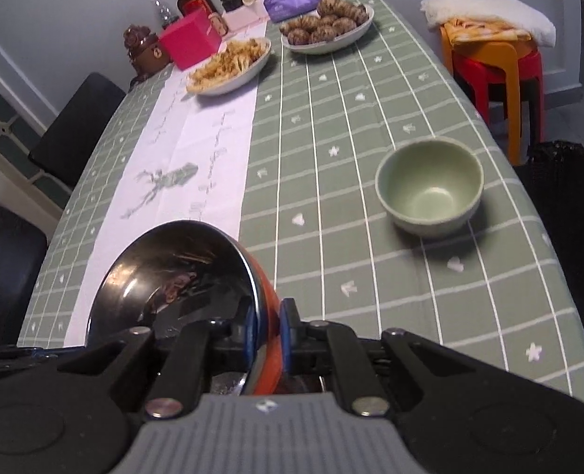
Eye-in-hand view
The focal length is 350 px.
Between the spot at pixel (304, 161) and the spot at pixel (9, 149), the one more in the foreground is the spot at pixel (304, 161).
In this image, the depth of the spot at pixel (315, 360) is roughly 4 inches.
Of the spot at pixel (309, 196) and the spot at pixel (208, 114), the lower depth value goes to the spot at pixel (309, 196).
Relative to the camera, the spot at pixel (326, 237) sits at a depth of 14 inches.
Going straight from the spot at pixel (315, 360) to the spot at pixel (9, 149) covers 86 inches.
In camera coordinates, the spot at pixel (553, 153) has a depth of 33 inches.
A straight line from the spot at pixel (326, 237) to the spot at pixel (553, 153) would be 36 inches long.
